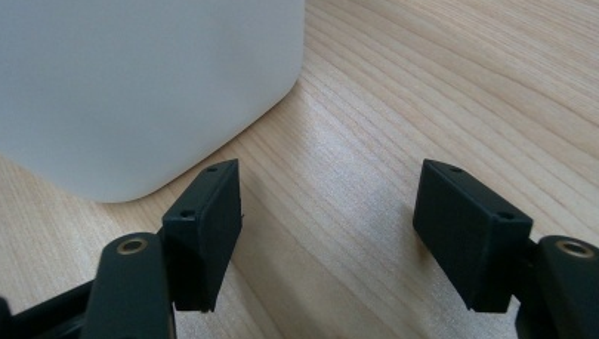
Q: Report the depth value at point (213,30). Answer in cm.
A: About 7.7 centimeters
Q: camera to point (438,108) distance pls
Answer in cm.
A: About 13.2 centimeters
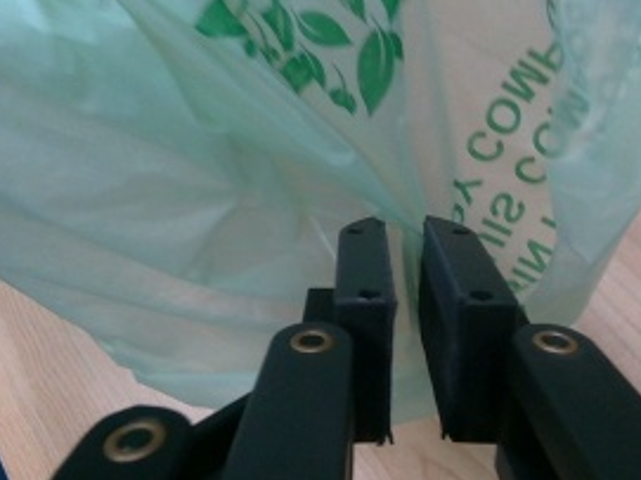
Q: Report the depth value at point (488,157). Answer in cm.
A: About 10.8 centimeters
Q: camera to point (393,464) distance pls
Answer in cm.
A: About 17.6 centimeters
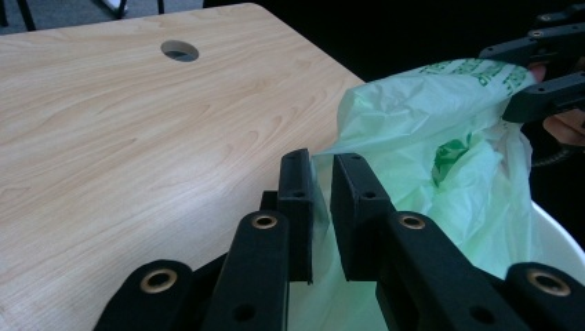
Q: Report the depth value at point (461,264). Answer in cm.
A: About 5.7 centimeters
Q: camera to point (159,93) distance pls
Answer in cm.
A: About 34.5 centimeters
